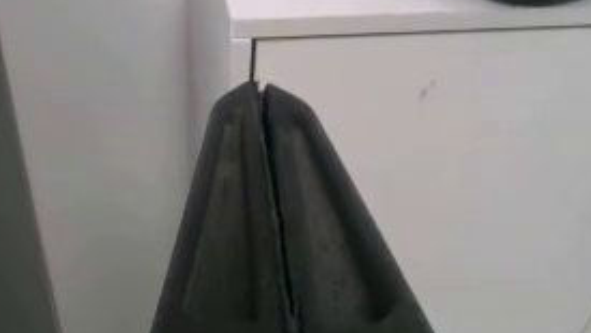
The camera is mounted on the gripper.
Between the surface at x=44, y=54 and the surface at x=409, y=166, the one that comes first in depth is the surface at x=409, y=166.
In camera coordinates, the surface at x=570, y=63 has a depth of 12.9 inches.
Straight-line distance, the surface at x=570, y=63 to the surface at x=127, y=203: 18.5 inches.
